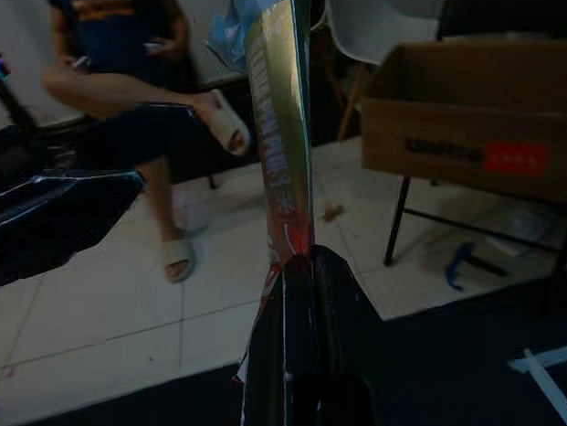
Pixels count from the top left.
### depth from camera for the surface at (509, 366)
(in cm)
75.8

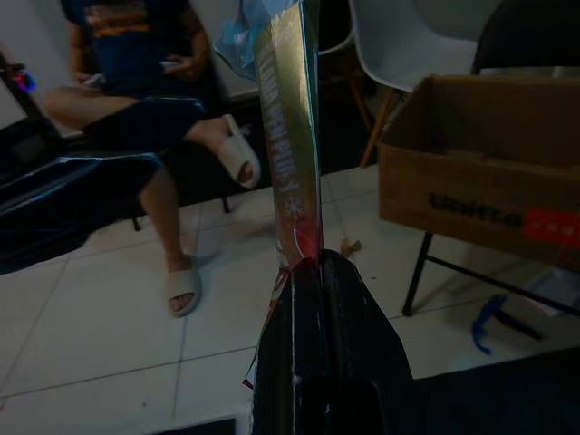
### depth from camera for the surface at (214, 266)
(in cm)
118.0

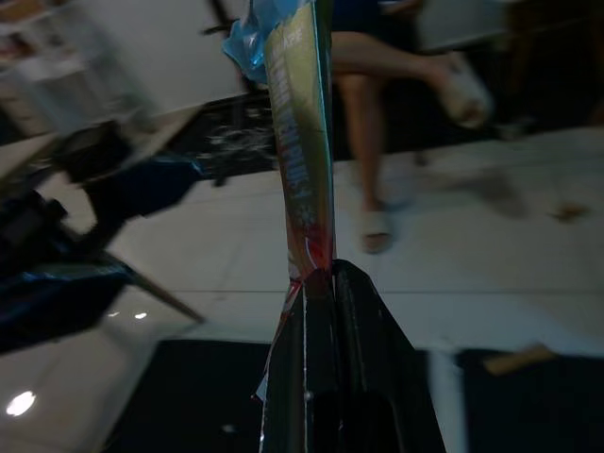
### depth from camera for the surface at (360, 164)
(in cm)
113.5

